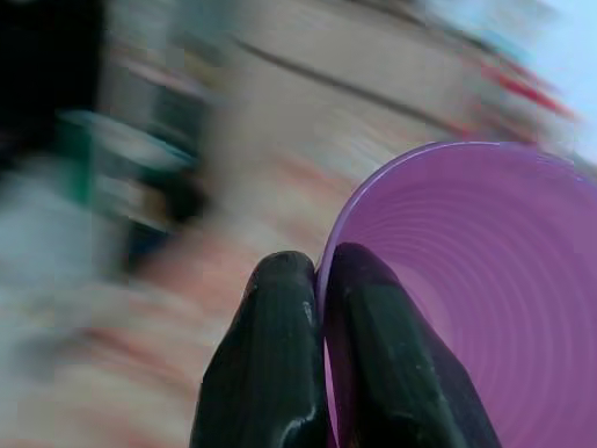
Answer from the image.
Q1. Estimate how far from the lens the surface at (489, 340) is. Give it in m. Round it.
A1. 0.14 metres, roughly.

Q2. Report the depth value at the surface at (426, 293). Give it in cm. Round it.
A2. Roughly 15 centimetres.

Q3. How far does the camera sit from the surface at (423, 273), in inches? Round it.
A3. Approximately 6 inches.

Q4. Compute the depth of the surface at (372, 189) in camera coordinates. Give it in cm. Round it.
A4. 10 centimetres, roughly.

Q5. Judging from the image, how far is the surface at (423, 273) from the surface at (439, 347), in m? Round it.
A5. Roughly 0.08 metres in a straight line.

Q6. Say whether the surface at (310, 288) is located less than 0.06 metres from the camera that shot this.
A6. Nope.

